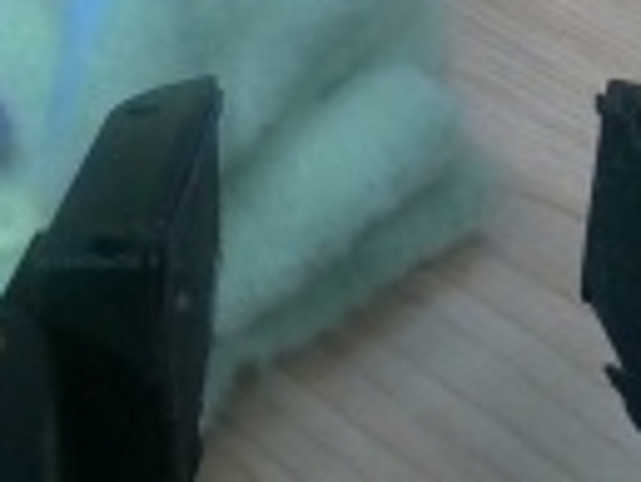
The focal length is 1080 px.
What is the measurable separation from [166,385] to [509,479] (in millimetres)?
105

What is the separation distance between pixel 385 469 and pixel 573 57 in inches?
3.33

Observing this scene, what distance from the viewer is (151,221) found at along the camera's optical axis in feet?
0.259

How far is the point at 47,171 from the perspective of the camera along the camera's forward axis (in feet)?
0.496

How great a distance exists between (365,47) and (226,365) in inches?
2.03

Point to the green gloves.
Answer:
(211, 62)

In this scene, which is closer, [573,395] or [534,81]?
[573,395]

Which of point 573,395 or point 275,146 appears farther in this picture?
point 573,395

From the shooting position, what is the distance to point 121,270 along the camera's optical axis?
0.074 metres

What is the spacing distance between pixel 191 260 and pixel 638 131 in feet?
0.133

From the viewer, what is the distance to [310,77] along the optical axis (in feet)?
0.498

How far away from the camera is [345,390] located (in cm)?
17.7

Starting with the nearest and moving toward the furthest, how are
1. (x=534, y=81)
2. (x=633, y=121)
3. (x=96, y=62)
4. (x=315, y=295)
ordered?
(x=633, y=121)
(x=96, y=62)
(x=315, y=295)
(x=534, y=81)

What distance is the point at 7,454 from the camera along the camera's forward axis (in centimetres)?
6.2

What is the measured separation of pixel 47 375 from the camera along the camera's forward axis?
6.9 cm

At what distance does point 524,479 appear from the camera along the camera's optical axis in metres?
0.172

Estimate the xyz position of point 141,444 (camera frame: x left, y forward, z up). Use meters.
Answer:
(0.013, 0.078, -0.014)

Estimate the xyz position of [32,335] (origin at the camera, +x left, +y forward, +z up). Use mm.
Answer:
(19, 72, -6)
